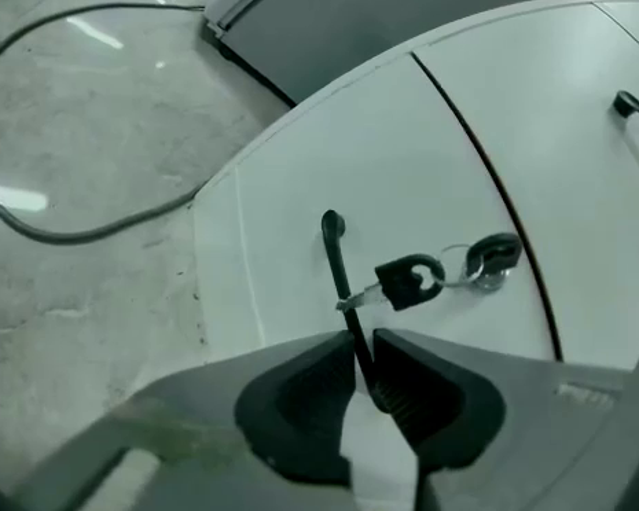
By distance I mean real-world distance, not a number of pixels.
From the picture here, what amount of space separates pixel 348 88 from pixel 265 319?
6.86 inches

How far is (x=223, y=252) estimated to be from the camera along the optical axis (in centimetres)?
18.2

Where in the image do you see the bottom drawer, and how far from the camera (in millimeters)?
[275,191], 148 millimeters

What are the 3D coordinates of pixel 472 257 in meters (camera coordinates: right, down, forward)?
(0.058, 0.002, 0.067)

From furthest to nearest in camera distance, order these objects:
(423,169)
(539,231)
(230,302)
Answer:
(230,302) > (423,169) > (539,231)

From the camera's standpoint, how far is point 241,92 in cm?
33.9

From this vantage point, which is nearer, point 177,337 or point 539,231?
point 539,231

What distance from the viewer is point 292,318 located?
136mm

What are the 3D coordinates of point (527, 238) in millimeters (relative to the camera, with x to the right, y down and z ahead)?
(88, -4, 62)

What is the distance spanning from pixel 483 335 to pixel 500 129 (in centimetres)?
10.0

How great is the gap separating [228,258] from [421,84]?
193 millimetres

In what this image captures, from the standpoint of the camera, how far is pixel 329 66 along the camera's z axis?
370 mm

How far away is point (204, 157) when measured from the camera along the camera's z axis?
0.25 metres

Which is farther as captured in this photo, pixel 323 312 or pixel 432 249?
pixel 323 312

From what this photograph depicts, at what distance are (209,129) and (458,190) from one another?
332 mm

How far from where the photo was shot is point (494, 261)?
0.223ft

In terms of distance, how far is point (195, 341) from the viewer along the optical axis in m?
0.19

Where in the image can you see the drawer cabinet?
[559,100]

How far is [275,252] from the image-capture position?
0.14 m

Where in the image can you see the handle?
[340,268]
